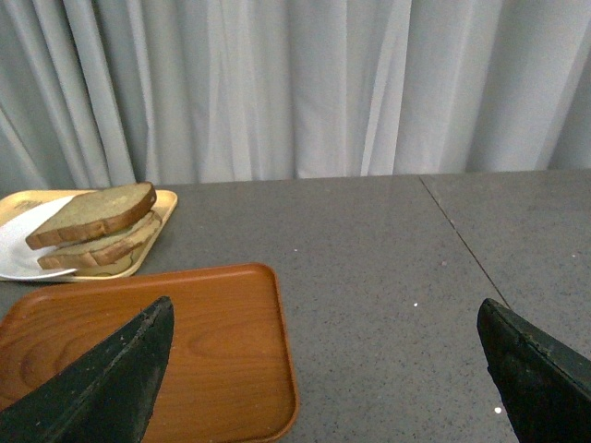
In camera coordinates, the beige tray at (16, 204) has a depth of 63.2 cm.
